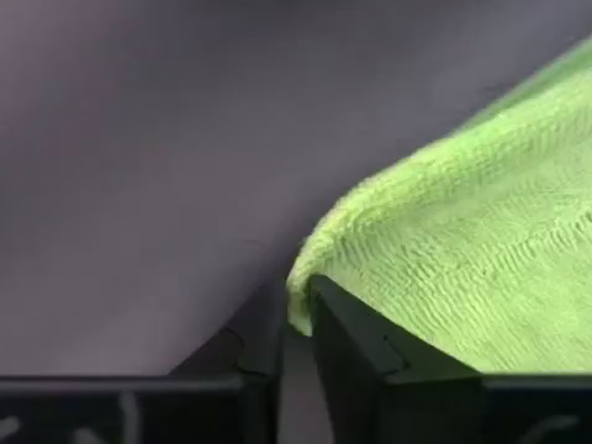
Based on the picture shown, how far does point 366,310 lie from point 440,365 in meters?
0.023

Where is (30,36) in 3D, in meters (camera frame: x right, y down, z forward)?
(-0.116, -0.081, 0.164)

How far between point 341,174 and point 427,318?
5.8 cm

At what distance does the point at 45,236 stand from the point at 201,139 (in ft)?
0.260

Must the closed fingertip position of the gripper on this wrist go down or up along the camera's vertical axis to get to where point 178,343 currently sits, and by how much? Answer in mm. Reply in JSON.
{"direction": "down", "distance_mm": 28}

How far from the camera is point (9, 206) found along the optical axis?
16.2cm

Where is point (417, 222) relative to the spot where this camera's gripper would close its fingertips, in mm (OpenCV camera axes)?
(38, -20, 19)

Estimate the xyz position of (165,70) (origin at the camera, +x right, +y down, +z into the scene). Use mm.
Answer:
(-53, -61, 158)

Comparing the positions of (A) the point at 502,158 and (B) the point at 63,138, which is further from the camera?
(B) the point at 63,138

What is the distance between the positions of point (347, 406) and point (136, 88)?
144mm

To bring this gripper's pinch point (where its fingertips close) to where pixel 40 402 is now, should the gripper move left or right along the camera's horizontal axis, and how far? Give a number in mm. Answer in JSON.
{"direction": "left", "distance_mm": 23}

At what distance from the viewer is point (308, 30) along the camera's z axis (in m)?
0.154

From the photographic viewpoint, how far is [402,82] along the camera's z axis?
151 millimetres

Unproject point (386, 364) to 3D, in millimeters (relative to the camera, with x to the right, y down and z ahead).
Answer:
(14, 22, 62)

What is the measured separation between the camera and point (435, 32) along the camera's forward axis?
0.150m

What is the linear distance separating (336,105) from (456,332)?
0.293 feet

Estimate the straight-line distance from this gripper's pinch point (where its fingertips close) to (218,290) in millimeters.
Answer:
54

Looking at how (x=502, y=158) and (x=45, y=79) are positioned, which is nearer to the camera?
(x=502, y=158)

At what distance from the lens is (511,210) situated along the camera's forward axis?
0.133 metres

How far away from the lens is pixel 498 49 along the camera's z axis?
0.487 feet

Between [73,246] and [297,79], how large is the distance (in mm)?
114

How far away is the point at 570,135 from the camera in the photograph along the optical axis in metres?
0.131

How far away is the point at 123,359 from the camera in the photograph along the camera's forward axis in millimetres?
156

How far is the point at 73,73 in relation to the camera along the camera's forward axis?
16.2 cm
